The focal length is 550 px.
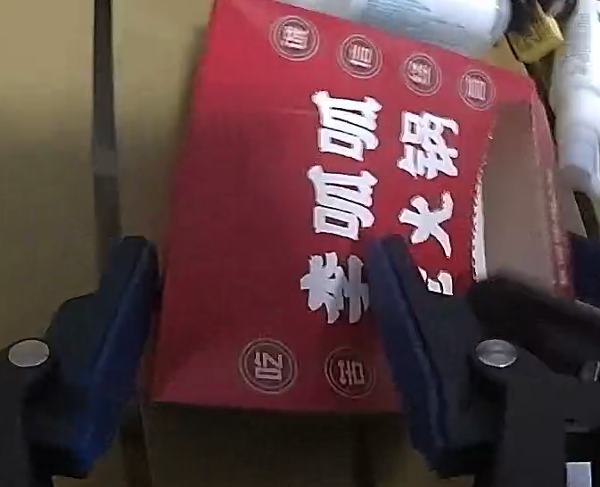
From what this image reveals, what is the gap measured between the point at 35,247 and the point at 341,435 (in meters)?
0.094

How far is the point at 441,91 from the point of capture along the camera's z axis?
0.487 feet

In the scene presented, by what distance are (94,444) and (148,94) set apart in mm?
110

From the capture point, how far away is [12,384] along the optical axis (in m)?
0.072

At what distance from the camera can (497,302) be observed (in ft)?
0.412

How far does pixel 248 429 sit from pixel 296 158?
0.070 metres

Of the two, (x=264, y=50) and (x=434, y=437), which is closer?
(x=434, y=437)

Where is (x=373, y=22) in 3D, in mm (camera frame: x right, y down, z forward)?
(22, -64, 152)

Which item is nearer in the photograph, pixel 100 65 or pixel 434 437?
pixel 434 437

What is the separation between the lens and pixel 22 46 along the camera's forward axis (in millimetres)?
142

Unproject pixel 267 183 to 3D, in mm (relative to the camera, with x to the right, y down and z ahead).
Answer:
(-8, -14, 125)

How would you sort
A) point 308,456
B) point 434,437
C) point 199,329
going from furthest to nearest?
point 308,456 > point 199,329 > point 434,437

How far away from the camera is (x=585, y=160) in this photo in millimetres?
178

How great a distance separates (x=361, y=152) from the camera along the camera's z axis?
5.32 inches

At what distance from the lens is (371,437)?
14.7cm

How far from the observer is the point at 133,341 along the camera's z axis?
97 millimetres

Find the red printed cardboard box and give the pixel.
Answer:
(337, 184)

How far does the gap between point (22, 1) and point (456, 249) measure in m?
0.150
